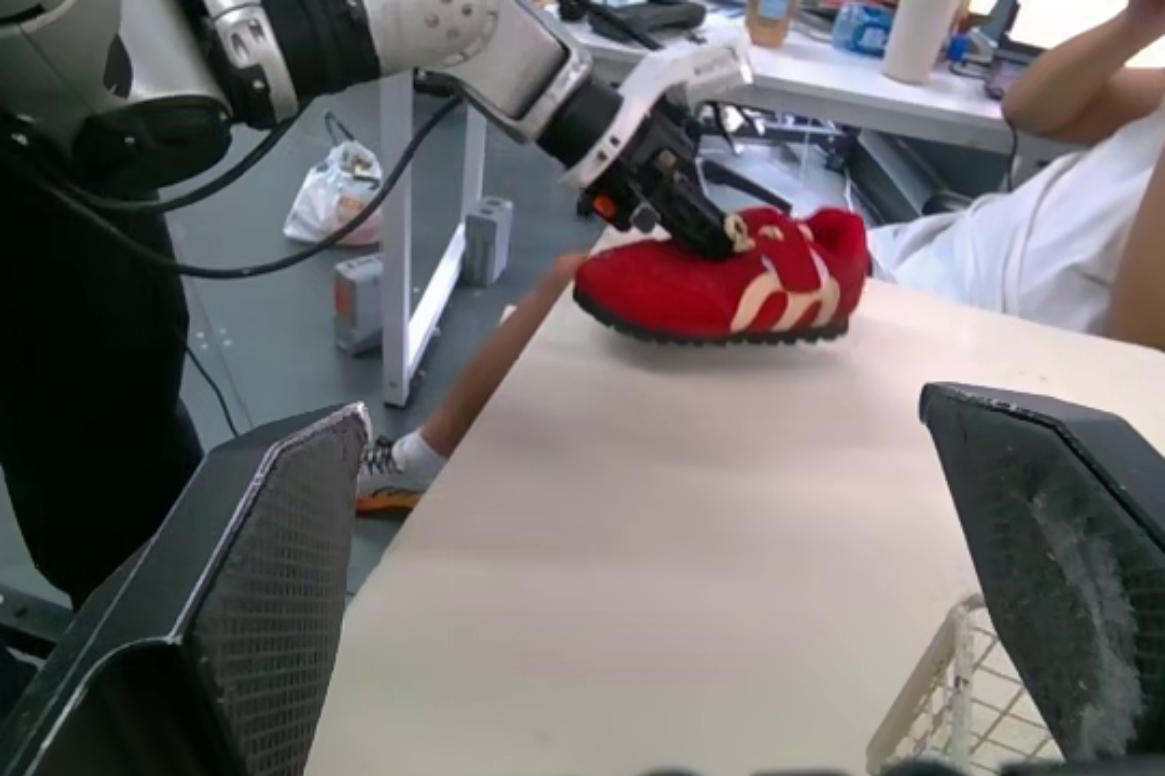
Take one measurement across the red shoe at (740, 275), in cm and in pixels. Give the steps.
True size ≈ 16.3 cm
Edges: (578, 275), (866, 275)
Size in the image = 866 - 578 = 288 px
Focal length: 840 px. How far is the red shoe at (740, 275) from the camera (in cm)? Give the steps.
Distance = focal length × true size / size in the image = 840 × 16.3 / 288 = 47.5 cm
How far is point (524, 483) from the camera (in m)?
0.38
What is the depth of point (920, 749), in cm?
24.2
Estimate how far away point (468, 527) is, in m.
0.36
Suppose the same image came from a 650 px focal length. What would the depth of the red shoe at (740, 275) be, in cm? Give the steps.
Distance = focal length × true size / size in the image = 650 × 16.3 / 288 = 36.8 cm
